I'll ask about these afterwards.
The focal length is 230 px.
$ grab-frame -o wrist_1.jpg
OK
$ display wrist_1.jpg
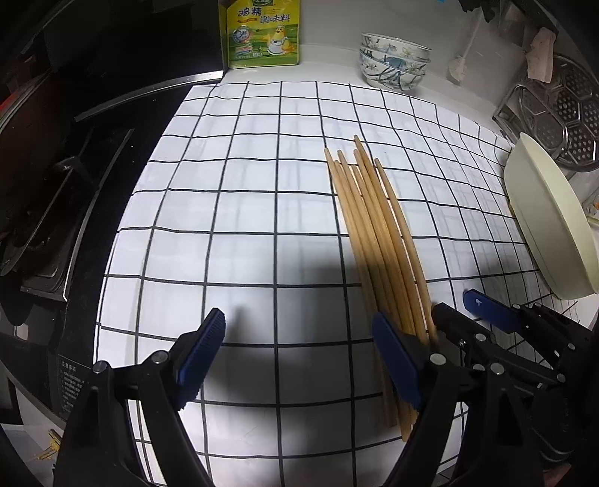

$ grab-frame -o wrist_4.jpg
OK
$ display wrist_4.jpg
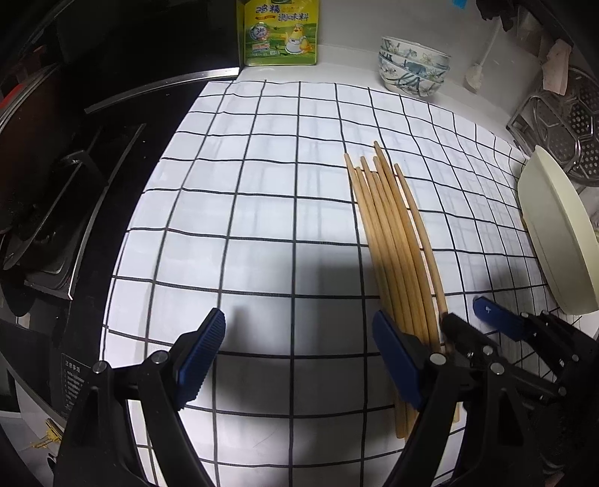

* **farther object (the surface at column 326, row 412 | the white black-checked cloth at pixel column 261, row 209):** white black-checked cloth at pixel column 261, row 209
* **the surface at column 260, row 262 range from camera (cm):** 15.4
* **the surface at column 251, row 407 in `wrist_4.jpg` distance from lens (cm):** 11.4
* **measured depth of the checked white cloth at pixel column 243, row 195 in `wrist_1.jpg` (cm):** 17.9
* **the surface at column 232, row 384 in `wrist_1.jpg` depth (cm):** 12.1
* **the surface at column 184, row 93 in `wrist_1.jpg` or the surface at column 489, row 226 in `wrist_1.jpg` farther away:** surface at column 184, row 93 in `wrist_1.jpg`
